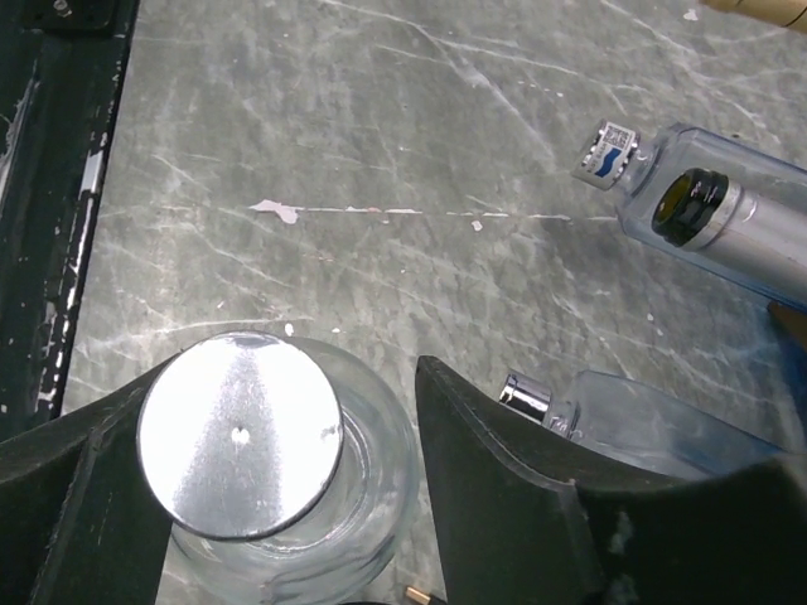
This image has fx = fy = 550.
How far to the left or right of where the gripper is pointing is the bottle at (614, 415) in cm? Laterally, the bottle at (614, 415) lies away from the gripper tips by 12.8 cm right.
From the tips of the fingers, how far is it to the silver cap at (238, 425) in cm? The distance separating the silver cap at (238, 425) from the fingertips is 6.7 cm.
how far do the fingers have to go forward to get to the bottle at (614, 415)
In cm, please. The remaining forward travel before the fingers are even with the bottle at (614, 415) is 3.0 cm.
